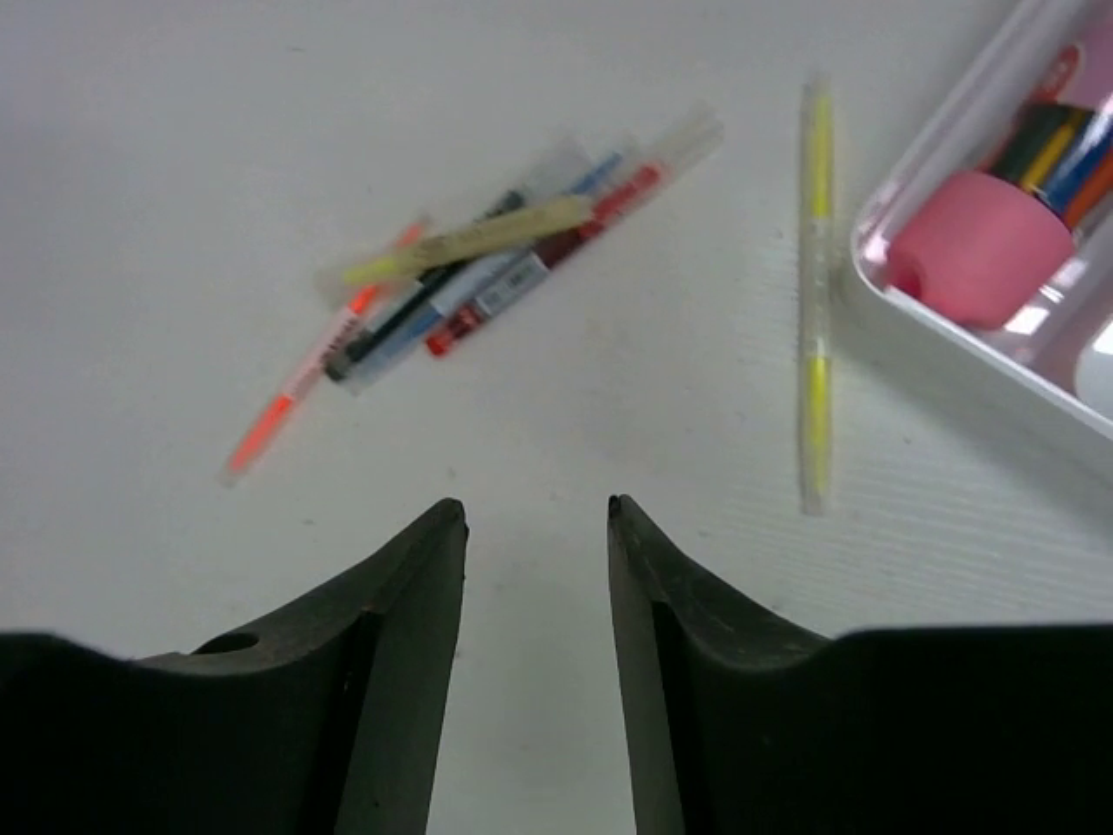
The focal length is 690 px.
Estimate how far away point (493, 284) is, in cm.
27.0
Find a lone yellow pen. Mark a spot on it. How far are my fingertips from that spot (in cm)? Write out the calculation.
Where the fingertips would meet: pixel (535, 511), depth ≈ 14.9 cm
Lone yellow pen: pixel (816, 294), depth ≈ 23.7 cm
Forward = object depth − fingertip depth = 23.7 − 14.9 = 8.8 cm
Right of the fingertips ≈ 9.4 cm
Down from the fingertips ≈ -6.3 cm
Distance = √(forward² + right² + down²) = √(8.8² + 9.4² + (-6.3)²) = 14.3 cm
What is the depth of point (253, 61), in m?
0.319
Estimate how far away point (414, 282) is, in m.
0.280
